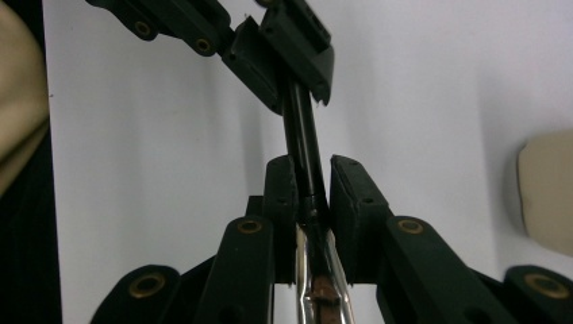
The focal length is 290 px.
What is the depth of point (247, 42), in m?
0.112
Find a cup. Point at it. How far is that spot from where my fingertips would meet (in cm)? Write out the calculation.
Where the fingertips would meet: at (309, 179), depth ≈ 11.2 cm
Cup: at (549, 188), depth ≈ 18.0 cm
Forward = object depth − fingertip depth = 18.0 − 11.2 = 6.8 cm
Right of the fingertips ≈ 15.4 cm
Down from the fingertips ≈ 1.0 cm
Total distance = √(forward² + right² + down²) = √(6.8² + 15.4² + 1.0²) = 16.9 cm
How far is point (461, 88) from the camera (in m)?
0.206
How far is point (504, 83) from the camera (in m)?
0.209
